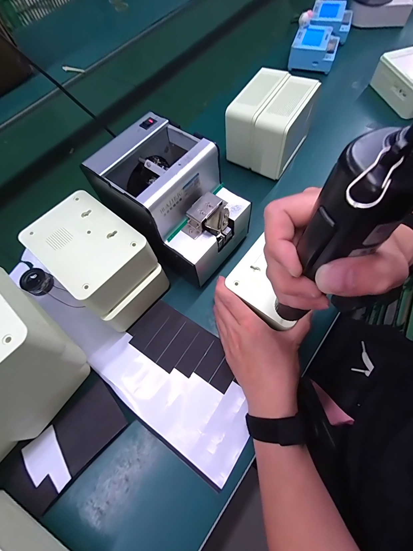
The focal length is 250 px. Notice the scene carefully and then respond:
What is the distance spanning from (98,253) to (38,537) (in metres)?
0.30

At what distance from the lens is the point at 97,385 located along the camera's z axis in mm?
336

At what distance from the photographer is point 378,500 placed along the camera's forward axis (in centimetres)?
30.1

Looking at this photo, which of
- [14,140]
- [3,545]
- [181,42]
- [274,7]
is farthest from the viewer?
[181,42]

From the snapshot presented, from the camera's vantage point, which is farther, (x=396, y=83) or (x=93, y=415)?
(x=396, y=83)

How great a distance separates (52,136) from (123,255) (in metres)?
0.57

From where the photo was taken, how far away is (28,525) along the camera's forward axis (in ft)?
0.89

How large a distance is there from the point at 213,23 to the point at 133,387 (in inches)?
53.05

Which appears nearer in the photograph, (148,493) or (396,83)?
(148,493)

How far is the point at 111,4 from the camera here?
871mm

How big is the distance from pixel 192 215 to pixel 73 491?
0.35 metres

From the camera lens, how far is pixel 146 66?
1166mm

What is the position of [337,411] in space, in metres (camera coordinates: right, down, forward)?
(0.186, 0.194, 0.362)

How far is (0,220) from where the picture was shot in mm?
497

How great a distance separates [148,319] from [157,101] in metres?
0.53

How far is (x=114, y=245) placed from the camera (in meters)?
0.30

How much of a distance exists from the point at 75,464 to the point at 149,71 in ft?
4.84

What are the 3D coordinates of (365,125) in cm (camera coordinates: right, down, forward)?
(32.2, -30.2, 51.3)

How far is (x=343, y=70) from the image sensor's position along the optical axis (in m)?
0.58

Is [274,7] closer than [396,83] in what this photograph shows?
No

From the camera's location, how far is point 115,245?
302mm

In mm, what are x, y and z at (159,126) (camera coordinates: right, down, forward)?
(-62, -195, 334)

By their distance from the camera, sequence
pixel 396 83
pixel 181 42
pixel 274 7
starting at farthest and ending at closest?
pixel 181 42
pixel 274 7
pixel 396 83
